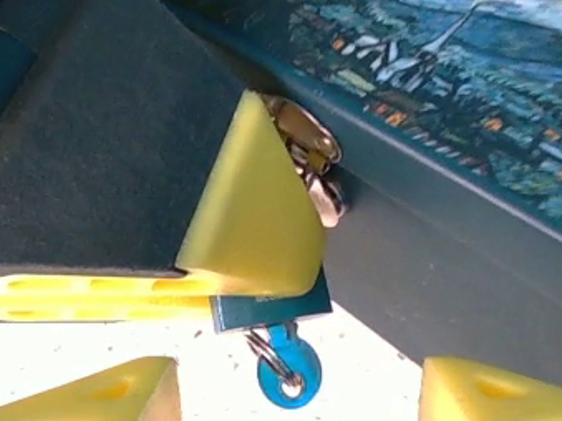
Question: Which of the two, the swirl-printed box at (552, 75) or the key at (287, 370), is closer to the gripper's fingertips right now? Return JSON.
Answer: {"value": "key"}

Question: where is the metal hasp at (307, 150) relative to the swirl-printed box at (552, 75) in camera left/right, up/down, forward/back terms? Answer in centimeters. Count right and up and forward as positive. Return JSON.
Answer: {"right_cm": -4.9, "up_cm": -1.5, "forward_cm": 1.1}

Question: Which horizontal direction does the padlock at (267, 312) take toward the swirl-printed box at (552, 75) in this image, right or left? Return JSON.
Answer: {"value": "right"}

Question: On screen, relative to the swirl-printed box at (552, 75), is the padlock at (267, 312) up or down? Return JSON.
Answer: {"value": "down"}

